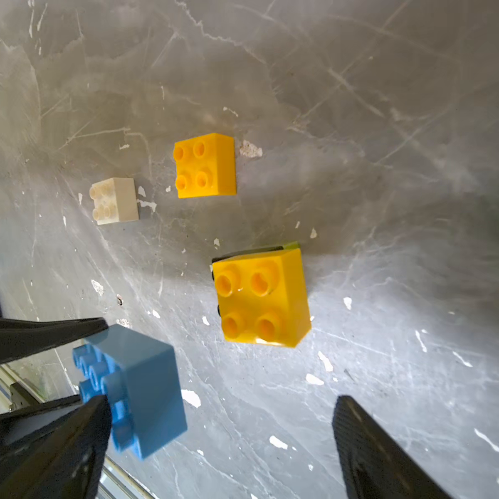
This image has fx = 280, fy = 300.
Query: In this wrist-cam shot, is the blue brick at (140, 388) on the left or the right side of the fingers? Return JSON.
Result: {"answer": "left"}
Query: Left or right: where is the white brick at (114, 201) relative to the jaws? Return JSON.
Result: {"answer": "left"}
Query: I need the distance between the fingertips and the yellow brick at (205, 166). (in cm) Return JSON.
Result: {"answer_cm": 11.7}
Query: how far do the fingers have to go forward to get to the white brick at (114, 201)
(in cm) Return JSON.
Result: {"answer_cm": 14.9}
